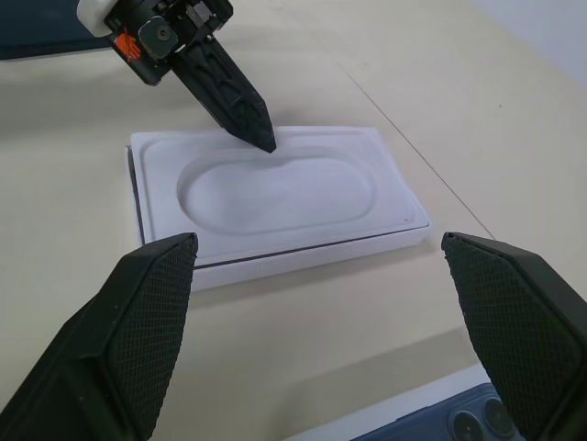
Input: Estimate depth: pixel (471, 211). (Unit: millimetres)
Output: 271 mm
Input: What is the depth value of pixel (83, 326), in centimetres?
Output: 6.1 cm
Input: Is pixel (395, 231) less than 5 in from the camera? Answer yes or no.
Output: no
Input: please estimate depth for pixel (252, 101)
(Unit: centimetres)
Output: 21.4 cm
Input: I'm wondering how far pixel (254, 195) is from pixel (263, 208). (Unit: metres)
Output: 0.011 m
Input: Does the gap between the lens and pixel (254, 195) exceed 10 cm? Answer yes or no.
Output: yes
